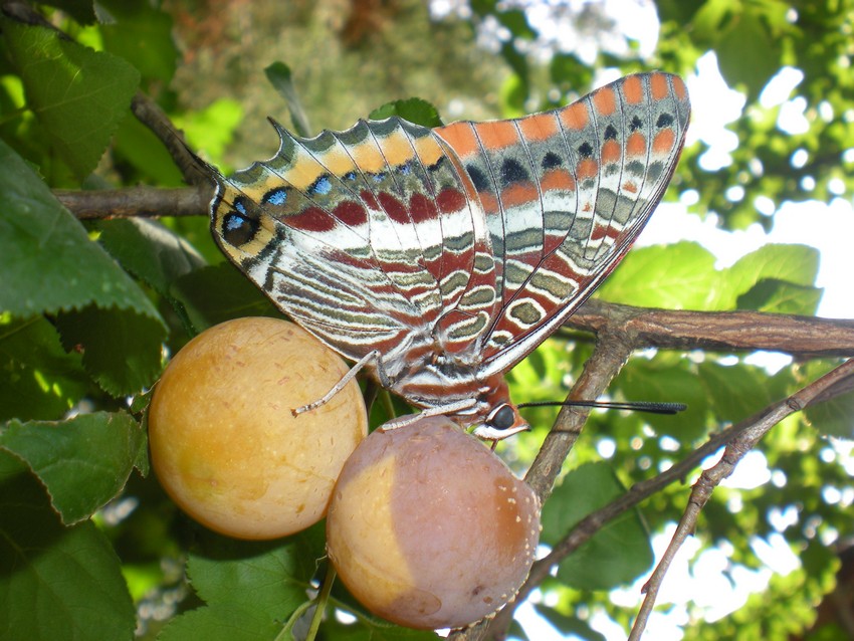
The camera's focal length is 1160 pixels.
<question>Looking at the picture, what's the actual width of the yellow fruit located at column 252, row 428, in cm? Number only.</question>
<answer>2.5</answer>
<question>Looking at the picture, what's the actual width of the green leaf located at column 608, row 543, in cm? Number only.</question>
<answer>2.0</answer>
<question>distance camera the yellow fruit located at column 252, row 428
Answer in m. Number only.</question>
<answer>0.130</answer>
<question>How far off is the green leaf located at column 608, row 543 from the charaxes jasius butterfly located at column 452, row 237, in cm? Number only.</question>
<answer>6.4</answer>
